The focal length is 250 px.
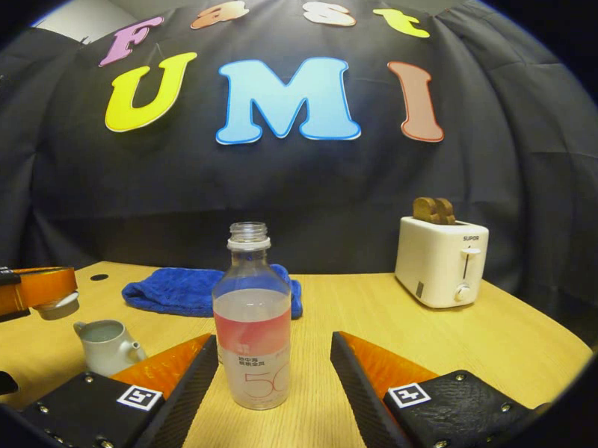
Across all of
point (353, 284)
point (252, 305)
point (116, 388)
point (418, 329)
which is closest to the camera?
point (116, 388)

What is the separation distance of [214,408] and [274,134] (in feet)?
2.00

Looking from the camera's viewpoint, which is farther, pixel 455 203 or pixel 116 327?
pixel 455 203

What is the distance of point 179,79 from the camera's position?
529 millimetres

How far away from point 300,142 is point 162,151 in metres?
0.38

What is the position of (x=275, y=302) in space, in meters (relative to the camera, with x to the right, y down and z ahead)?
(-0.015, 0.058, 0.149)

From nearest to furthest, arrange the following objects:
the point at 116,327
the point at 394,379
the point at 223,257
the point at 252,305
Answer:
the point at 394,379 → the point at 252,305 → the point at 116,327 → the point at 223,257

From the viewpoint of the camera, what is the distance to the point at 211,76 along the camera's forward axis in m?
0.53

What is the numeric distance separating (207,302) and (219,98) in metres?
0.57

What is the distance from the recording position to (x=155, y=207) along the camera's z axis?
23.23 inches

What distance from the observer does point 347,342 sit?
0.403ft

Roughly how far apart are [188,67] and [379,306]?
2.881 ft

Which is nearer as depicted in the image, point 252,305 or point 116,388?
point 116,388

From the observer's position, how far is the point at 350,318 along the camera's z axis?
36.5cm

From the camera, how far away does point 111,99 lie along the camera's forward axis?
524 millimetres

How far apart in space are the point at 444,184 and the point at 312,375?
608 mm

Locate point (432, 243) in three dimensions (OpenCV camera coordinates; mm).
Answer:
(230, 34, 364)

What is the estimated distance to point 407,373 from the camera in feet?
0.27

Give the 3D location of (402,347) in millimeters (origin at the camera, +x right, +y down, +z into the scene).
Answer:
(149, 189, 266)

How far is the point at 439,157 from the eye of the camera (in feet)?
1.82

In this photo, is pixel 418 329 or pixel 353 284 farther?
pixel 353 284

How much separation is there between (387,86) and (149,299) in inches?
32.20

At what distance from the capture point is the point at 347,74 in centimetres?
52.8
